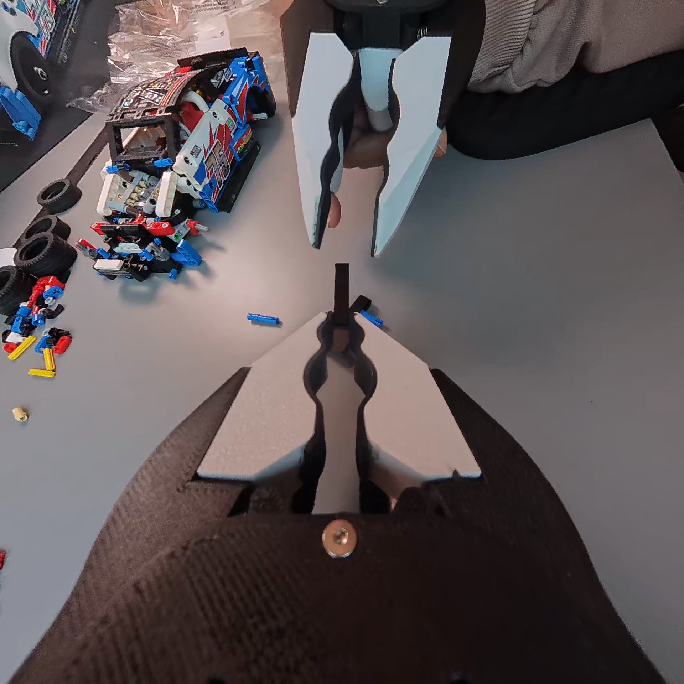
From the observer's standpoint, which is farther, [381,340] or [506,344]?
[506,344]

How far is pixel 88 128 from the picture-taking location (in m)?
0.424

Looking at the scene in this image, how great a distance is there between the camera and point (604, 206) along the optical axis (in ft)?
0.634

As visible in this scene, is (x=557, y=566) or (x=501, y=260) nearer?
(x=557, y=566)

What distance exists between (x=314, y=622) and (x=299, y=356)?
0.071 meters

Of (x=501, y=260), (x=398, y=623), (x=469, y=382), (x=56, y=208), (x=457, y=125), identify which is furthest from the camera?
(x=56, y=208)

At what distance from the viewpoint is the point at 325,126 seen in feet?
0.471

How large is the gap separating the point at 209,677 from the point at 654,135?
35.7 cm

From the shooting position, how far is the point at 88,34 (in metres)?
0.411

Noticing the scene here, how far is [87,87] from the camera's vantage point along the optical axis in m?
0.427

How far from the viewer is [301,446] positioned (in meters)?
0.070

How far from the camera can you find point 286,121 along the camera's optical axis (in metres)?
0.323

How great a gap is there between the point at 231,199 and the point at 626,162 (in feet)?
1.034

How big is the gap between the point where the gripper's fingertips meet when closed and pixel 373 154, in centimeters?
12.1

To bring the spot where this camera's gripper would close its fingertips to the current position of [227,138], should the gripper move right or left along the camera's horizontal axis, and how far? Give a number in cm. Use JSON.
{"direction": "left", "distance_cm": 11.0}

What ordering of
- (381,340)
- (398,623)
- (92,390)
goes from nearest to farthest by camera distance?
(398,623), (381,340), (92,390)

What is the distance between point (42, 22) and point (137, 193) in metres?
0.362

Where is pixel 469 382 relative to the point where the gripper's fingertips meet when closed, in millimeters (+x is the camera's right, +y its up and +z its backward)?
(72, -37, -9)

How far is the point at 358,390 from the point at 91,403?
0.196m

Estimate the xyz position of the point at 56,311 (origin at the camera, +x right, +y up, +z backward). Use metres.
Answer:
(-0.255, 0.027, -0.257)

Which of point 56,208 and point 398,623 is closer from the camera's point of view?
point 398,623

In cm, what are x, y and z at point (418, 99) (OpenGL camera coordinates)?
(3.6, 11.5, -13.6)

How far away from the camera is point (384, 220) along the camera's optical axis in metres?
0.144

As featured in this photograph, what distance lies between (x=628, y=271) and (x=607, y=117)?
13.4 centimetres

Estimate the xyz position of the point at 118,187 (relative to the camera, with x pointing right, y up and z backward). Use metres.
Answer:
(-0.202, 0.139, -0.259)

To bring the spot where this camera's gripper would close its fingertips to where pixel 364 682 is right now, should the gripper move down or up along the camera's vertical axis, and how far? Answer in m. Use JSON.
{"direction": "down", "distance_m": 0.058}

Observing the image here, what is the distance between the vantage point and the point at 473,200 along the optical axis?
218mm
